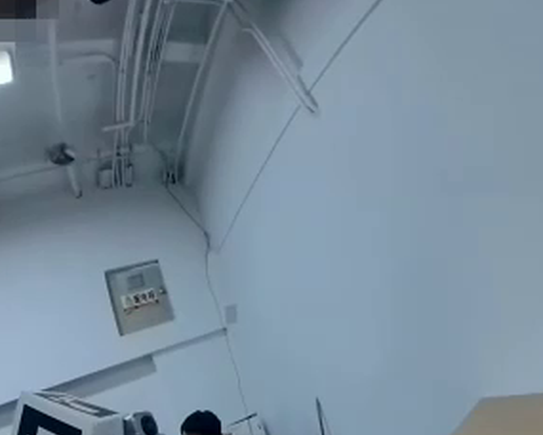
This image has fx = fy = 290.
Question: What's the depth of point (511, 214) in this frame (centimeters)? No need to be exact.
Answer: 60 cm or so.

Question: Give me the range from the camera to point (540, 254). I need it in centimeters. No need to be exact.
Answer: Around 53 cm.

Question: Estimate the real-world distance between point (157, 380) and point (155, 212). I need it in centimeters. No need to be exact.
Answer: About 143 cm, straight-line.

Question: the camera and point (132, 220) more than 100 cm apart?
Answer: Yep.

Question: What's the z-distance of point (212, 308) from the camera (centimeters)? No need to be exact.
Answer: Around 235 cm.

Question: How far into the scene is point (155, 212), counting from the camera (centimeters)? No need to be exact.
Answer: Looks like 265 cm.

